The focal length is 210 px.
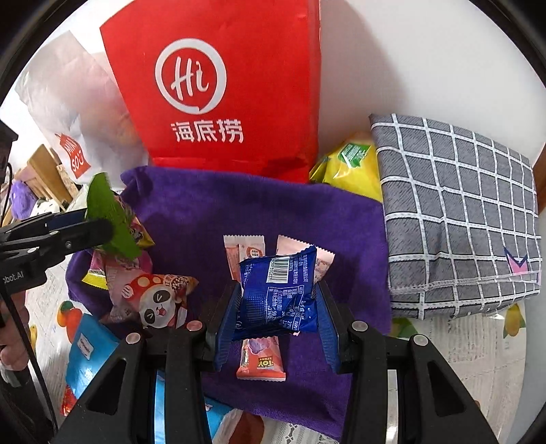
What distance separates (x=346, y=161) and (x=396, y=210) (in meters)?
0.080

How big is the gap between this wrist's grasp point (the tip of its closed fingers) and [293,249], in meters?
0.063

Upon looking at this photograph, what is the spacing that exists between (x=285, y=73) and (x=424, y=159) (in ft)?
0.582

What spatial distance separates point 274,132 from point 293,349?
0.195 metres

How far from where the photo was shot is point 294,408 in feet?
0.358

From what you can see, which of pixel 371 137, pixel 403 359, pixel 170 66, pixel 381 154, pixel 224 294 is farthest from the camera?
pixel 371 137

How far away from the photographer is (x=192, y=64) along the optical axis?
13.3 cm

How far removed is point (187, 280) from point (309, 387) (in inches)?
5.69

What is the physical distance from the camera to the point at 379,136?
204 mm

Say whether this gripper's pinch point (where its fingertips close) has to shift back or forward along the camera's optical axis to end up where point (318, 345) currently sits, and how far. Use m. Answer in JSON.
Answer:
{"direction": "forward", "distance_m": 0.025}

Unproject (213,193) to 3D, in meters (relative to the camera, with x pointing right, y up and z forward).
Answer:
(-0.079, 0.048, 0.249)

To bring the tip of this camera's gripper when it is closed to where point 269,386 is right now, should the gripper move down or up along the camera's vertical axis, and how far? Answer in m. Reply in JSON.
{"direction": "down", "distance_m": 0.088}

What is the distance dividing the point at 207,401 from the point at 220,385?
23 millimetres

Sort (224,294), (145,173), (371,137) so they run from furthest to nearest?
1. (145,173)
2. (371,137)
3. (224,294)

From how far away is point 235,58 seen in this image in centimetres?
12.7

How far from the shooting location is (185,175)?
251 millimetres

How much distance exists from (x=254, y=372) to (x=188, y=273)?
4.63 inches

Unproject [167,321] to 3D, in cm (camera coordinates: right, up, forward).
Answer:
(-9.3, -7.5, 14.9)

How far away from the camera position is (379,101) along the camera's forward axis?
0.216 meters

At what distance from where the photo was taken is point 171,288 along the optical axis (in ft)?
0.527

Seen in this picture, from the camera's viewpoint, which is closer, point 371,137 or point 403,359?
point 403,359

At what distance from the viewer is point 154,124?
0.202 m

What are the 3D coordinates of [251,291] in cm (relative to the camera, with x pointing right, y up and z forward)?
(-1.4, -3.3, 11.4)

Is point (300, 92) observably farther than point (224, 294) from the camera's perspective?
Yes

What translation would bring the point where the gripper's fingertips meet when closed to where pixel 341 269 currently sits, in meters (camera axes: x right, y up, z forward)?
(0.058, 0.002, 0.056)

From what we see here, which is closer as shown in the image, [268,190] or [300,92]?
[300,92]

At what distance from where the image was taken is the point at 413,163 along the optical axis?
189mm
